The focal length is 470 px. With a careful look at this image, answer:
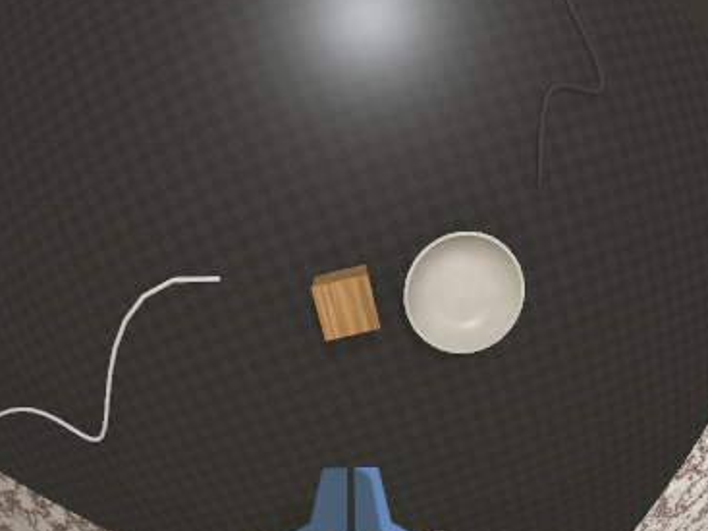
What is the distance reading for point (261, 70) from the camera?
36.0 centimetres

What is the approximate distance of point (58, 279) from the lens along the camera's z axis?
1.266ft

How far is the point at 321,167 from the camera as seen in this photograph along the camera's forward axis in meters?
0.375

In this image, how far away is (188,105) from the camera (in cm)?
36.3

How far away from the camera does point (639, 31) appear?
35.3 cm

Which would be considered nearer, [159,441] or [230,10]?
[230,10]

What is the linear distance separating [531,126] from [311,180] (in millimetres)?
193

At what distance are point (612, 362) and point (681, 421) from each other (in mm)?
147

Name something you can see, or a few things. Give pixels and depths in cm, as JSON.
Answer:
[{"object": "bowl", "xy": [463, 292], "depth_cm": 39.1}, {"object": "block", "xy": [346, 302], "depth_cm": 35.0}]

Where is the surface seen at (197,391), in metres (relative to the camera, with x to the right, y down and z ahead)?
(-0.147, 0.115, 0.407)

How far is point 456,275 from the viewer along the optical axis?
38.8cm

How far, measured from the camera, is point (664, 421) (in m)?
0.424

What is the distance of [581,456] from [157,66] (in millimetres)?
563

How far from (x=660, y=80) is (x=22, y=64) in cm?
61.2

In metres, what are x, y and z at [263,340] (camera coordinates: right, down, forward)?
(-0.080, 0.065, 0.400)

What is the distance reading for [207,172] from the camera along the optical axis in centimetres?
37.4
